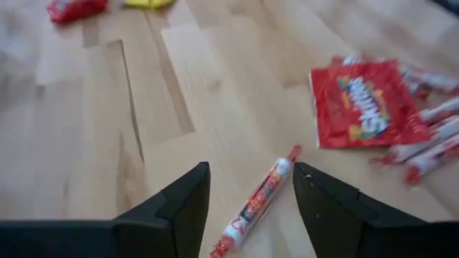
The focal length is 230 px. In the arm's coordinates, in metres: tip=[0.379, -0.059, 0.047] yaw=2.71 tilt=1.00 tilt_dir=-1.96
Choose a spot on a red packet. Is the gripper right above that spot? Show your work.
Red packet: at (367, 114)
Where the gripper would land: (251, 205)
Offset right in the image ≈ 0.090 m
Offset up in the image ≈ 0.065 m
Image right, in the arm's axes = (cos(yaw), sin(yaw)) = (cos(2.71), sin(2.71)) = (-0.908, 0.418)
Image up, in the arm's axes = (-sin(yaw), cos(yaw)) = (-0.418, -0.908)
Move = offset right × image right + offset up × image up = 0.090 × (-0.908, 0.418) + 0.065 × (-0.418, -0.908) = (-0.109, -0.021) m
Target = tip + move = (0.379, -0.059) + (-0.109, -0.021) = (0.270, -0.080) m
Distance to move = √((-0.109)² + (-0.021)²) = 0.111 m
Lined up (within 0.02 m)? 0.111 ≥ 0.02, so no
